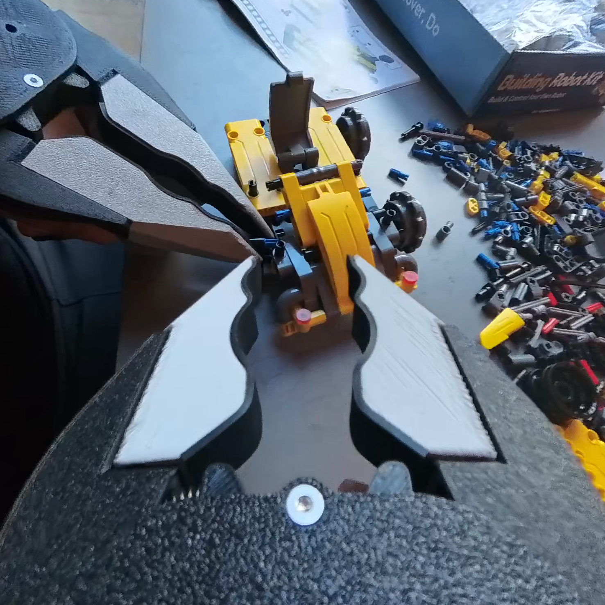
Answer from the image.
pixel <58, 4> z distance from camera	1.37 m
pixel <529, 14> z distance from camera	0.33 m
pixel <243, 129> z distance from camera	0.21 m
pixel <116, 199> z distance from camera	0.14 m
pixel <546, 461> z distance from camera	0.06 m
